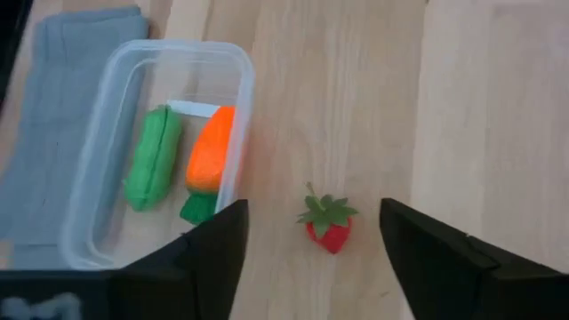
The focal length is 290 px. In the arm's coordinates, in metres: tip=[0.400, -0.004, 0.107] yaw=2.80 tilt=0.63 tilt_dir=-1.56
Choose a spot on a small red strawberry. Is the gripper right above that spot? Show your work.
Small red strawberry: at (326, 219)
Going straight down, the gripper lands at: (333, 217)
Gap right in the image: about -0.004 m
Gap up in the image: about 0.000 m
Image right, in the arm's axes = (cos(yaw), sin(yaw)) = (cos(2.80), sin(2.80)) = (-0.942, 0.335)
Image up, in the arm's axes = (-sin(yaw), cos(yaw)) = (-0.335, -0.942)
Move = gap right * image right + gap up * image up = -0.004 * (-0.942, 0.335) + 0.000 * (-0.335, -0.942) = (0.004, -0.001) m
New position = tip + move = (0.400, -0.004) + (0.004, -0.001) = (0.404, -0.005) m
Length of the move = sqrt(0.004^2 + (-0.001)^2) = 0.004 m
Lined up (within 0.02 m)? 0.004 < 0.02, so yes
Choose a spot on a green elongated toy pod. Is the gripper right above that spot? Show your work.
Green elongated toy pod: at (147, 182)
Going straight down, the gripper lands at: (333, 217)
Gap right in the image: about -0.142 m
Gap up in the image: about 0.027 m
Image right, in the arm's axes = (cos(yaw), sin(yaw)) = (cos(2.80), sin(2.80)) = (-0.942, 0.335)
Image up, in the arm's axes = (-sin(yaw), cos(yaw)) = (-0.335, -0.942)
Move = gap right * image right + gap up * image up = -0.142 * (-0.942, 0.335) + 0.027 * (-0.335, -0.942) = (0.125, -0.073) m
New position = tip + move = (0.400, -0.004) + (0.125, -0.073) = (0.525, -0.077) m
Length of the move = sqrt(0.125^2 + (-0.073)^2) = 0.145 m
Lined up (within 0.02 m)? 0.145 >= 0.02, so no
